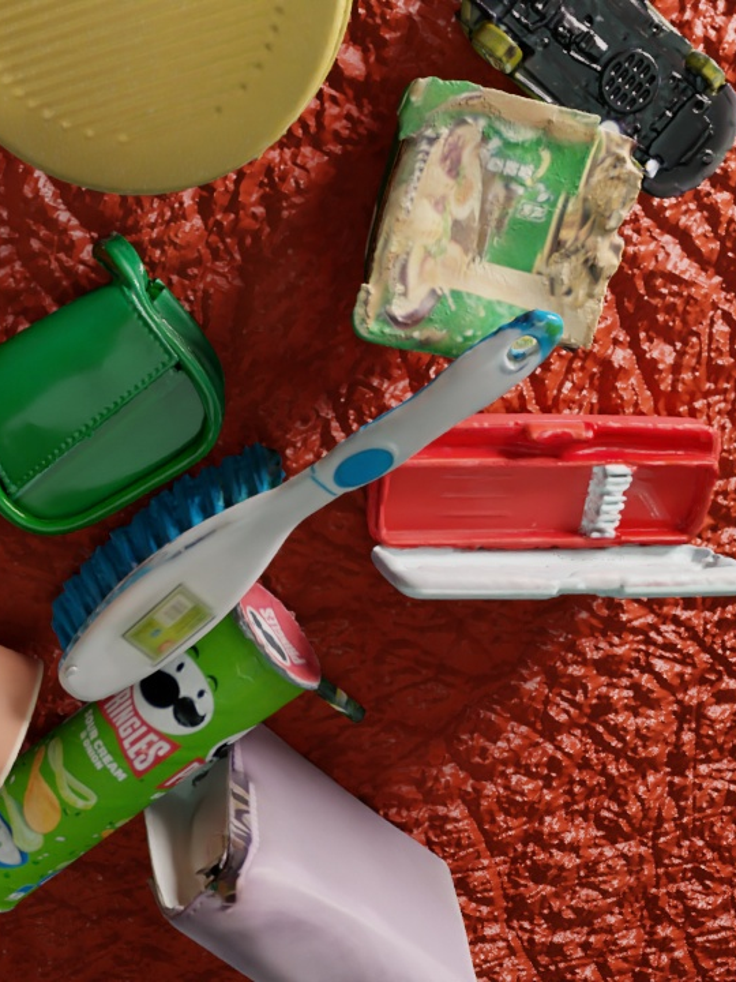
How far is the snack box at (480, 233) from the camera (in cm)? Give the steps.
Opposite edges: (513, 94), (454, 356)
Physical span parallel to the image plane ≈ 12.9 cm
Apparent span = √((513 - 454)² + (356 - 94)²) = 269 px
Focal length ≈ 1250 px
Depth = focal length · physical span / apparent span = 1250 · 12.9 / 269 = 59.9 cm
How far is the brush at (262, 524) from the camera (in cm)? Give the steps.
Opposite edges: (62, 688), (533, 311)
Physical span parallel to the image plane ≈ 29.5 cm
Apparent span = √((533 - 62)² + (688 - 311)²) = 603 px
Depth = focal length · physical span / apparent span = 1250 · 29.5 / 603 = 61.2 cm
